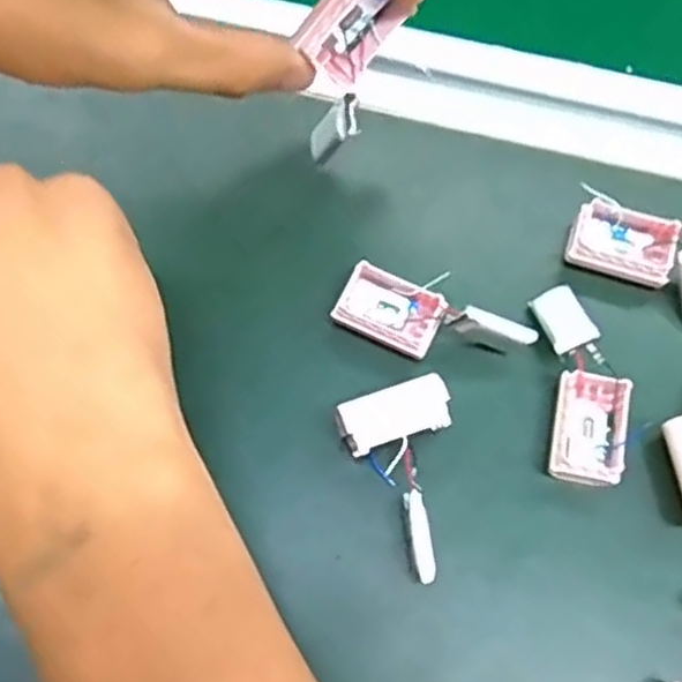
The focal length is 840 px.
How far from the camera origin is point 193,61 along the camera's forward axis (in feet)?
0.735

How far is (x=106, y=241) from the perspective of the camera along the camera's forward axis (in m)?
0.223

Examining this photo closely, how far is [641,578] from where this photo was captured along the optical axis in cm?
26.9

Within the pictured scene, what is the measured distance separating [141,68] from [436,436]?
146 mm

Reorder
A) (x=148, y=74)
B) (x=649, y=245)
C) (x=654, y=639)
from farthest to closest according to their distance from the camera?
(x=649, y=245) > (x=654, y=639) > (x=148, y=74)

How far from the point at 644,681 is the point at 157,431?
0.569 feet

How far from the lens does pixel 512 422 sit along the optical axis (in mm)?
284

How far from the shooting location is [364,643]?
25.8cm

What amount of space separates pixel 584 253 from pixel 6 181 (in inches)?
7.41

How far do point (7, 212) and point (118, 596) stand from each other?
0.335 feet

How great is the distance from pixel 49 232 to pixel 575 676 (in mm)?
202

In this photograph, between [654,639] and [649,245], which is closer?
[654,639]

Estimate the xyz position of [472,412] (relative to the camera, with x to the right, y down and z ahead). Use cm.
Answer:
(4.4, 2.5, 28.6)

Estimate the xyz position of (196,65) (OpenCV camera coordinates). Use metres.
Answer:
(-0.038, -0.072, 0.226)

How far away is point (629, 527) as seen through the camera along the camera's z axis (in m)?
0.273

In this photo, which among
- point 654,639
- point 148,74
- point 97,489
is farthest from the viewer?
point 654,639

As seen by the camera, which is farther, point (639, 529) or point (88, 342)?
point (639, 529)

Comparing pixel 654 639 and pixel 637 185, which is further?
pixel 637 185

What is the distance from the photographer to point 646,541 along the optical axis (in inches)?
10.72

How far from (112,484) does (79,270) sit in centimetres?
5.9

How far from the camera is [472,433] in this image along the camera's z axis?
0.283 m

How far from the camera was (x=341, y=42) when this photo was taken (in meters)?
0.258

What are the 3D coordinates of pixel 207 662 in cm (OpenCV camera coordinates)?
(-2.9, 7.1, 18.0)
